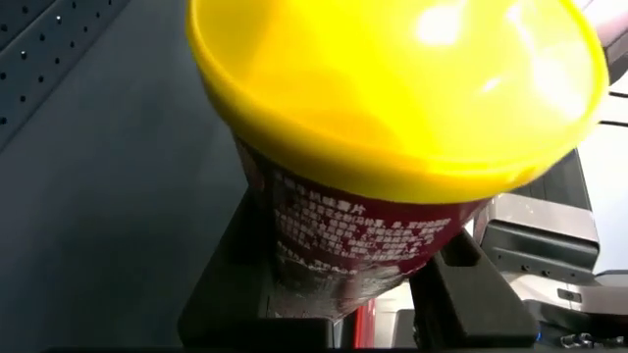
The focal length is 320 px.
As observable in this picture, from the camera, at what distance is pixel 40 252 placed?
214mm

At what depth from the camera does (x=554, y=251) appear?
429 mm

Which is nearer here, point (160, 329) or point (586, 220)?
point (160, 329)

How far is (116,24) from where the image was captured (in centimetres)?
33.7

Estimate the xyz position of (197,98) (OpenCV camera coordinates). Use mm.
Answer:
(-106, -77, 296)

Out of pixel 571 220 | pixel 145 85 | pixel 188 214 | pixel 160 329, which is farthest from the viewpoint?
pixel 571 220

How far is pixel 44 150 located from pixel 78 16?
0.143 meters

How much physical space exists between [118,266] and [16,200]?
0.093 metres

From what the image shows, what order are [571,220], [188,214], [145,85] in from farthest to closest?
[571,220] → [145,85] → [188,214]

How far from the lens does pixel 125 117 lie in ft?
0.911

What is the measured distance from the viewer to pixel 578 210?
1.451 ft

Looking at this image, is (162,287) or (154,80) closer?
(162,287)

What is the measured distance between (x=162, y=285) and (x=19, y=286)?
8.6 centimetres

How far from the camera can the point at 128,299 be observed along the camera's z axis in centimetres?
20.5

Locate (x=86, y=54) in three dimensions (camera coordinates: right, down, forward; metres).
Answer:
(-0.219, -0.124, 0.311)

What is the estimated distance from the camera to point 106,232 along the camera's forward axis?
22.5 cm

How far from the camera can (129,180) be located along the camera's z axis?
24.7 centimetres

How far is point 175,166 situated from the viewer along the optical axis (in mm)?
257

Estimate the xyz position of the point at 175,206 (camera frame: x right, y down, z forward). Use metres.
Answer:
(-0.103, 0.018, 0.240)

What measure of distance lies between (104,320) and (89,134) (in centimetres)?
15.2

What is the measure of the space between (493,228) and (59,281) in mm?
468

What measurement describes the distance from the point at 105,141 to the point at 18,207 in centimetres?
7.3

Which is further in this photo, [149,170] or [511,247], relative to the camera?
[511,247]
